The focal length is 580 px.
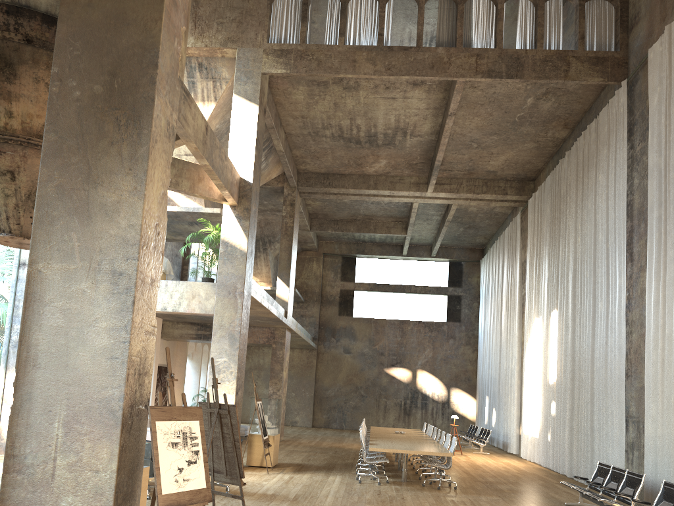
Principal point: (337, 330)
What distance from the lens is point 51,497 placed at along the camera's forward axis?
5.31 m

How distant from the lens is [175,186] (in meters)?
11.8

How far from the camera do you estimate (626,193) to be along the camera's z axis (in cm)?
1217

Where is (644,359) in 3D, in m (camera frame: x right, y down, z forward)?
(5.82, 0.53, 10.94)

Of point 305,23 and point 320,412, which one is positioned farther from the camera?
point 320,412

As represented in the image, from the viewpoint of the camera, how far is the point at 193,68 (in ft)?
44.8

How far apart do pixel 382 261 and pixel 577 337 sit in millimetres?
44931

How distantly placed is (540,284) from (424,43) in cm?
905

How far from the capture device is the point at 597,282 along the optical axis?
1309cm

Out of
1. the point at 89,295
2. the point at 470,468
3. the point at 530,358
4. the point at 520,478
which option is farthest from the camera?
the point at 530,358

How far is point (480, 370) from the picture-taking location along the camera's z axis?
87.9 feet

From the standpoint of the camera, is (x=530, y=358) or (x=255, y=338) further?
(x=255, y=338)

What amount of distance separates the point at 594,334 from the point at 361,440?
5904mm

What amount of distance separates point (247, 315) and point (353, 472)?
4283 millimetres

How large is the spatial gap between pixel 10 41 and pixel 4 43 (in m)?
0.09

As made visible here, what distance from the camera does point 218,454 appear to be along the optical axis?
7.54m

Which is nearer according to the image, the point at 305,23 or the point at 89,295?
the point at 89,295

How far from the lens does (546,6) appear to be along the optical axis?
13.1 m

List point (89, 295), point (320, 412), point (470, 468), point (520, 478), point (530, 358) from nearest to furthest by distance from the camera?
point (89, 295) → point (520, 478) → point (470, 468) → point (530, 358) → point (320, 412)

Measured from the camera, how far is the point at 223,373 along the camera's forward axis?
1228 centimetres

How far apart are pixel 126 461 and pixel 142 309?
1.46 m

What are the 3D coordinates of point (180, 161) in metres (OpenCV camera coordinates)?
(-3.24, -3.49, 11.92)

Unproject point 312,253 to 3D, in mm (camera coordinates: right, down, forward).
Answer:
(-1218, -3915, 29324)
